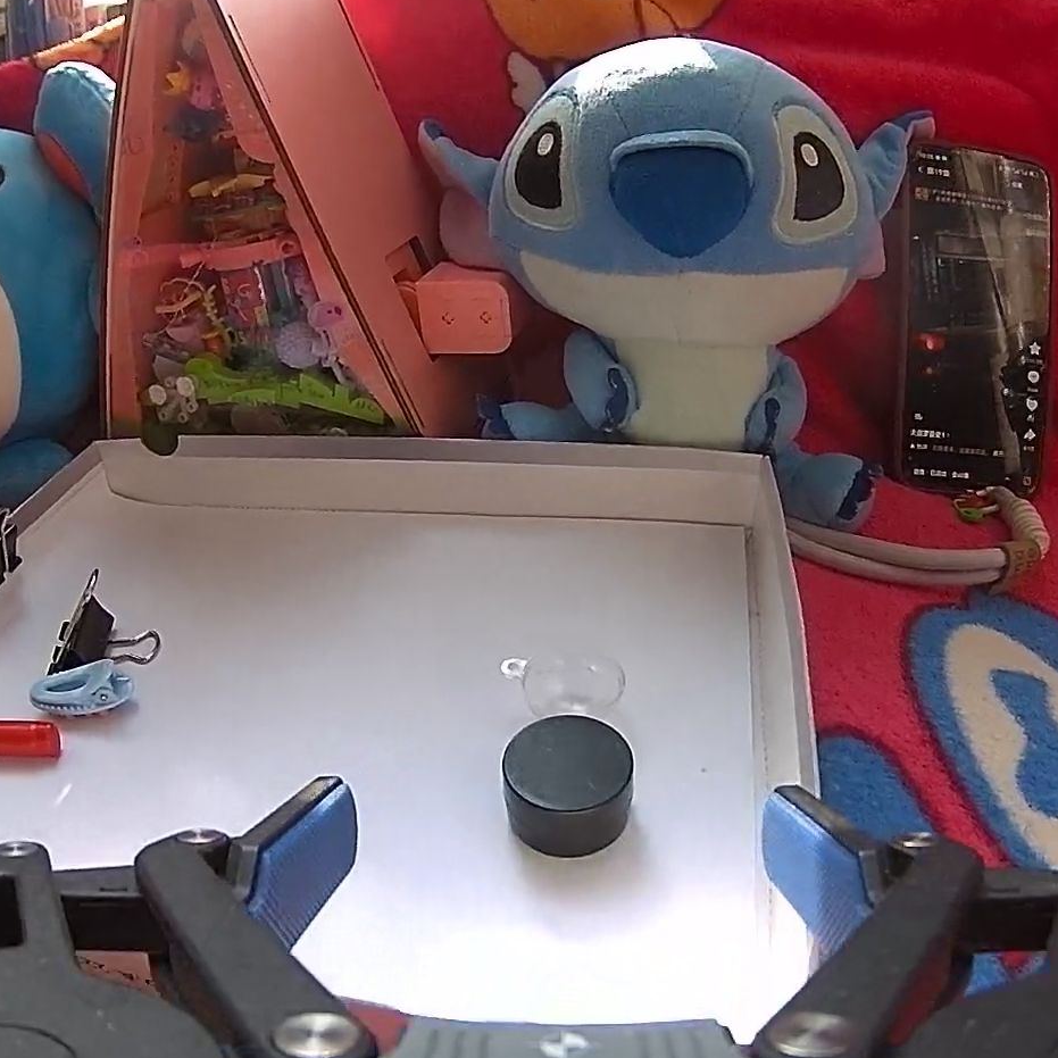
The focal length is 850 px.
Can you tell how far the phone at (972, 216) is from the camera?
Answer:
326 millimetres
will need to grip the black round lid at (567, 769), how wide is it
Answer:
31 millimetres
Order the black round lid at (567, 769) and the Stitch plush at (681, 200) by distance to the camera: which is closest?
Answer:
the black round lid
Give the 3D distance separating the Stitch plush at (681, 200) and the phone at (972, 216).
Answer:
167 millimetres
